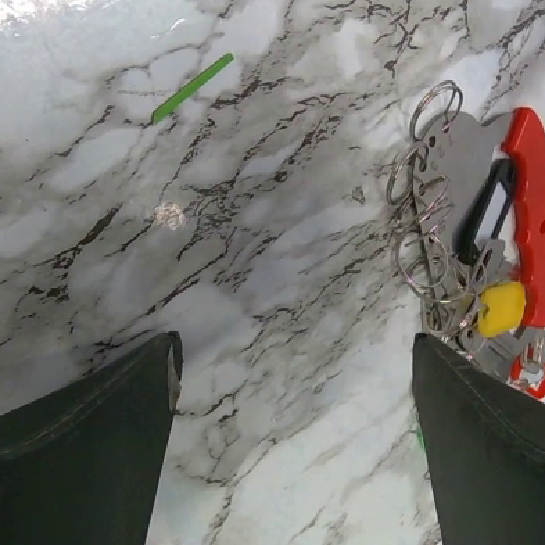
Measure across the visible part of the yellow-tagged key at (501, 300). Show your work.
Real size ≈ 2.3 cm
Opposite edges: (501, 283), (501, 333)
Size in pixels = 333 - 283 = 50 px
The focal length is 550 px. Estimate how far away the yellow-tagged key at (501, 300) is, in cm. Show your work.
Depth = focal length * real size / size in pixels = 550 * 2.3 / 50 = 25.3 cm
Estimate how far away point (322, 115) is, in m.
0.165
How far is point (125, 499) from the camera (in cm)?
11.0
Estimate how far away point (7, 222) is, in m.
0.119
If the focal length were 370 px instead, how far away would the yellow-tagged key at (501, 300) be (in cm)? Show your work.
Depth = focal length * real size / size in pixels = 370 * 2.3 / 50 = 17.0 cm
